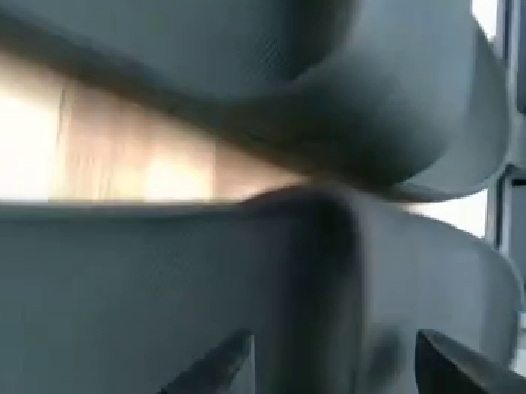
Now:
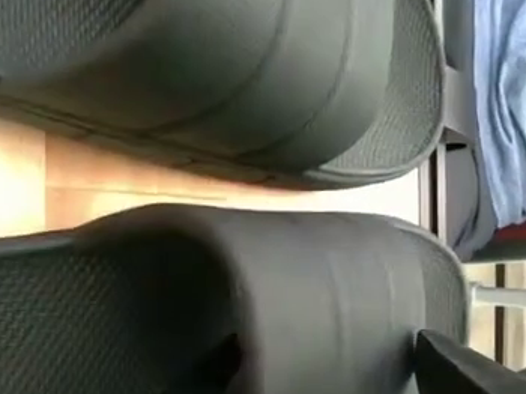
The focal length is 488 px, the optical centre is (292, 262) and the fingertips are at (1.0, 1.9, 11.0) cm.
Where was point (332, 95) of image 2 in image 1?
[424, 123]
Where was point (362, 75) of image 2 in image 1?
[445, 109]
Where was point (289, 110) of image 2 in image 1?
[394, 132]
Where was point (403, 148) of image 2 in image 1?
[476, 173]
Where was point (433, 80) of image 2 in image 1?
[501, 120]
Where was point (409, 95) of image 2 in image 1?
[482, 132]
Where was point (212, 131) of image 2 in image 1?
[341, 144]
